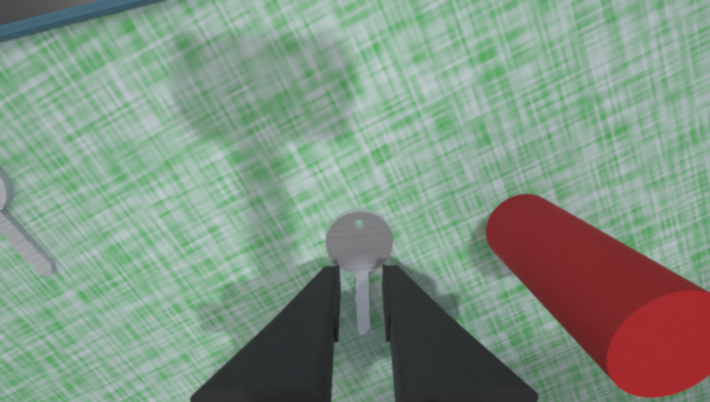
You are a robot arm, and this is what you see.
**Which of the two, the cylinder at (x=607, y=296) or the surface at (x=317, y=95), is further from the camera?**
Of the pair the cylinder at (x=607, y=296) and the surface at (x=317, y=95), the one farther out is the surface at (x=317, y=95).

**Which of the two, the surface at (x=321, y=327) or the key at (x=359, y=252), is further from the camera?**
Of the pair the surface at (x=321, y=327) and the key at (x=359, y=252), the one farther out is the key at (x=359, y=252).

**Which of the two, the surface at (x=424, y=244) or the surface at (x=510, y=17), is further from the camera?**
Of the pair the surface at (x=424, y=244) and the surface at (x=510, y=17), the one farther out is the surface at (x=424, y=244).

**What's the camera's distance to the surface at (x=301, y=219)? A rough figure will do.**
From the viewpoint of this photo, the surface at (x=301, y=219) is 13 cm away.

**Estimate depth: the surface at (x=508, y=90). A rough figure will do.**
The surface at (x=508, y=90) sits 12 cm from the camera.

